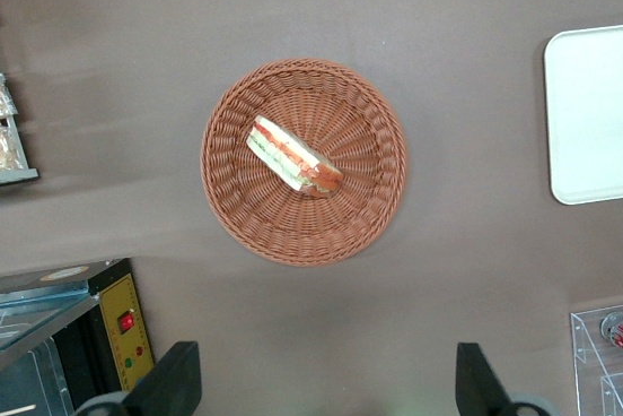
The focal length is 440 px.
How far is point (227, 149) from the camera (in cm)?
64.5
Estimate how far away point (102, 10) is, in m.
0.628
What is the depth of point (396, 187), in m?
0.636
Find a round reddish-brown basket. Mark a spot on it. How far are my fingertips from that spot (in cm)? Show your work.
Where the fingertips would meet: at (331, 349), depth ≈ 16.3 cm
Round reddish-brown basket: at (319, 101), depth ≈ 65.0 cm
Forward = object depth − fingertip depth = 65.0 − 16.3 = 48.7 cm
Right of the fingertips ≈ -5.4 cm
Down from the fingertips ≈ -21.3 cm
Distance = √(forward² + right² + down²) = √(48.7² + (-5.4)² + (-21.3)²) = 53.4 cm
